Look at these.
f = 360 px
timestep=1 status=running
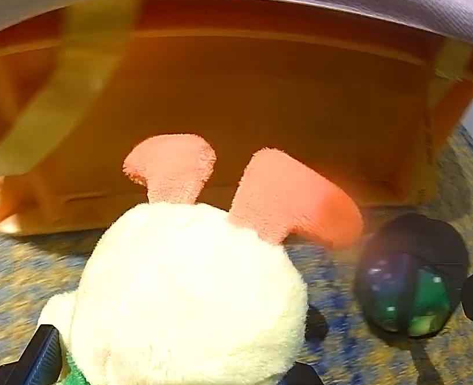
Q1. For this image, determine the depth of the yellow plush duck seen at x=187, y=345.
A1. 7.5 cm

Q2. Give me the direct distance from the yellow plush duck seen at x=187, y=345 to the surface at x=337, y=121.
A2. 12.5 cm

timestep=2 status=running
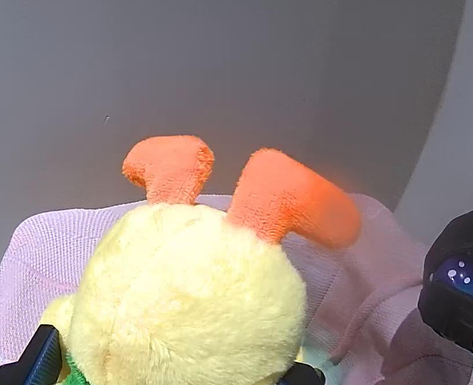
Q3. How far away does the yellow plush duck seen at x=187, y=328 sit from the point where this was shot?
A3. 7.5 cm

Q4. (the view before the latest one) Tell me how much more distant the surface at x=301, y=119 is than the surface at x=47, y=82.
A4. 5.2 cm

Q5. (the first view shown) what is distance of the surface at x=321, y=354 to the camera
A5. 15.6 cm

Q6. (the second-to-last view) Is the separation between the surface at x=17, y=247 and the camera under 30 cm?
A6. yes

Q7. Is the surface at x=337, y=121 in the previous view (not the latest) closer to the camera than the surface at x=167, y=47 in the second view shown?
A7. yes

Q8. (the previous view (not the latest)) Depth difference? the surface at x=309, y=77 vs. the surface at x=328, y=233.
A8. 4.3 cm

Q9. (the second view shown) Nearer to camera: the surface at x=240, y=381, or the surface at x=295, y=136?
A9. the surface at x=240, y=381

